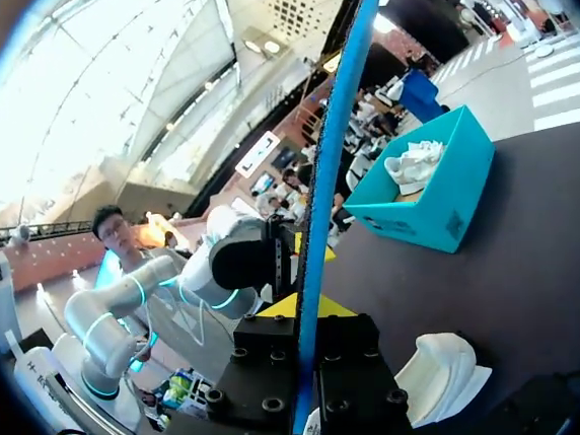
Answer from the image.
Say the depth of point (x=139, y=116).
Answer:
Depth: 3.78 m.
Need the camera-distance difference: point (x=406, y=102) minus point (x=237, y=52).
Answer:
Just about -2.28 m.
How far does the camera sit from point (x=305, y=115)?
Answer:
It's 6.92 m away.
